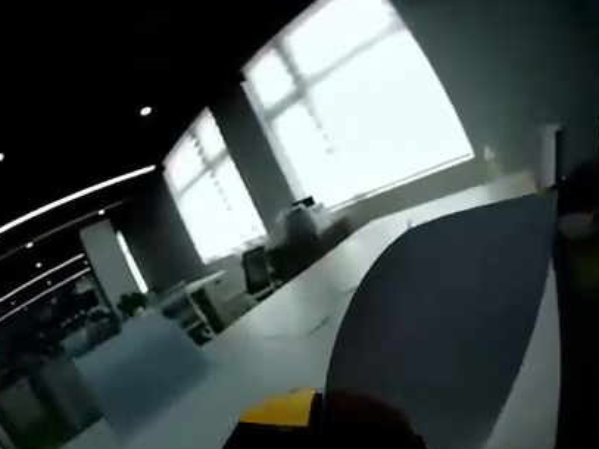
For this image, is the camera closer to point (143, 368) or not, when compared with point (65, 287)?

yes

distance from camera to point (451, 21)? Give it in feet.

I'd say 5.6 feet.

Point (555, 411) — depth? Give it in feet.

The camera is 0.7 feet from point (555, 411).

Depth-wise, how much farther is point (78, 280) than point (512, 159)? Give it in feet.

8.7 feet behind.

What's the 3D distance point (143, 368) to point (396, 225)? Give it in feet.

It's about 4.7 feet.

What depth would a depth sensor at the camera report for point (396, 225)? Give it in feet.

Looks like 5.3 feet.

